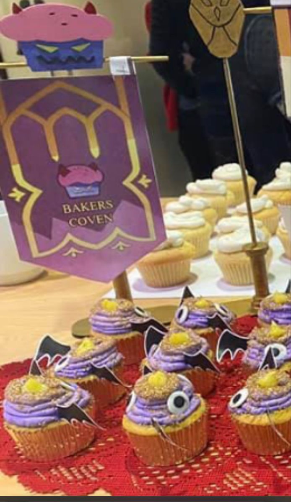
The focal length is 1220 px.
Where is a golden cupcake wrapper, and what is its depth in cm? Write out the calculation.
Location: (53, 439)
Edge pixels: (15, 442), (94, 434)
Size in the image = √((94 − 15)² + (442 − 434)²) = 79 px
Real size ≈ 6.6 cm
Distance = focal length × real size / size in the image = 1220 × 6.6 / 79 = 101.9 cm
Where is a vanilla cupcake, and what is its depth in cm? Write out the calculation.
Location: (168, 262)
Edge pixels: (146, 284), (187, 242)
Size in the image = √((187 − 146)² + (284 − 242)²) = 59 px
Real size ≈ 6.8 cm
Distance = focal length × real size / size in the image = 1220 × 6.8 / 59 = 140.6 cm
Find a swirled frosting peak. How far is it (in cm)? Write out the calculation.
Location: (39, 400)
Edge pixels: (3, 406), (88, 393)
Size in the image = √((88 − 3)² + (406 − 393)²) = 86 px
Real size ≈ 7.3 cm
Distance = focal length × real size / size in the image = 1220 × 7.3 / 86 = 103.6 cm
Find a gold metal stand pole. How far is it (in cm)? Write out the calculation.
Location: (251, 247)
Edge pixels: (225, 58), (255, 309)
Size in the image = √((255 − 225)² + (309 − 58)²) = 253 px
Real size ≈ 25.1 cm
Distance = focal length × real size / size in the image = 1220 × 25.1 / 253 = 121.0 cm
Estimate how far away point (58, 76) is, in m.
1.16
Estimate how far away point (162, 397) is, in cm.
98.8
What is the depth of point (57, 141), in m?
1.17
